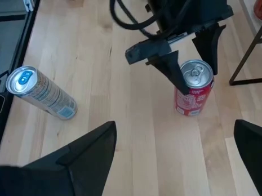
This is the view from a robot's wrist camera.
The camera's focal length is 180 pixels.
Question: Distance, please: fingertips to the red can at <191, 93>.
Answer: 20.4 cm away.

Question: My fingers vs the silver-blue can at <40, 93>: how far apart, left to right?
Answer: Just about 20.2 cm to the left.

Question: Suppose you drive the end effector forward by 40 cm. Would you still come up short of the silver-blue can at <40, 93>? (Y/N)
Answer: N.

